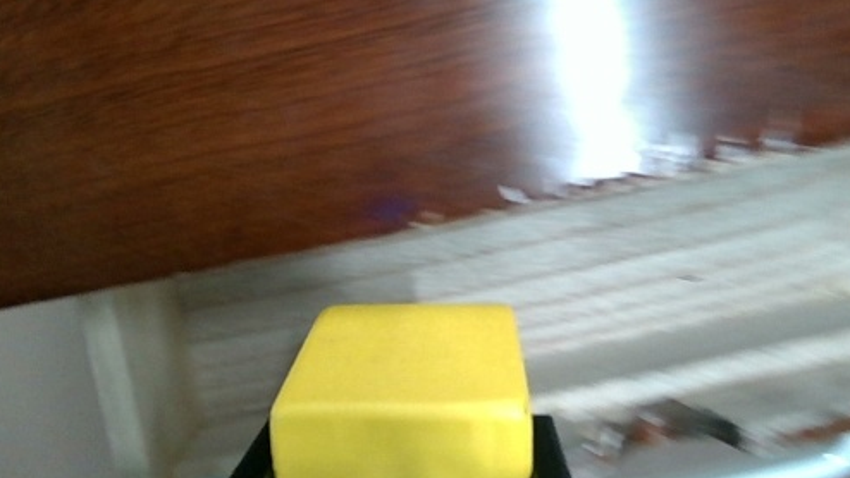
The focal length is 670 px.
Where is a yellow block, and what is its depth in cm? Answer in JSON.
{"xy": [400, 411], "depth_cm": 12.5}
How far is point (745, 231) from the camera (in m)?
0.26
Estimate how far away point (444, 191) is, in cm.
15.8
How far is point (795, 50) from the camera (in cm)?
16.0
